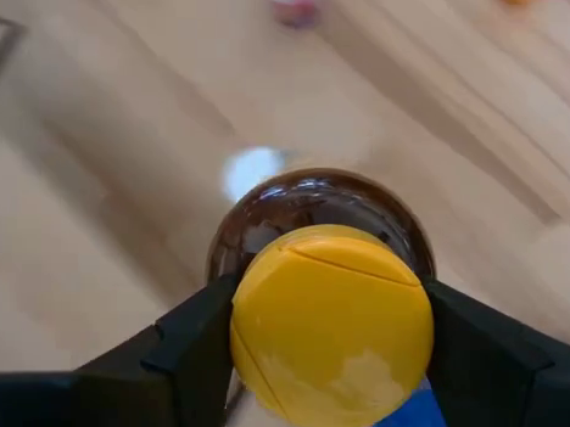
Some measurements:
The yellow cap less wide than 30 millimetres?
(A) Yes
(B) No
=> B
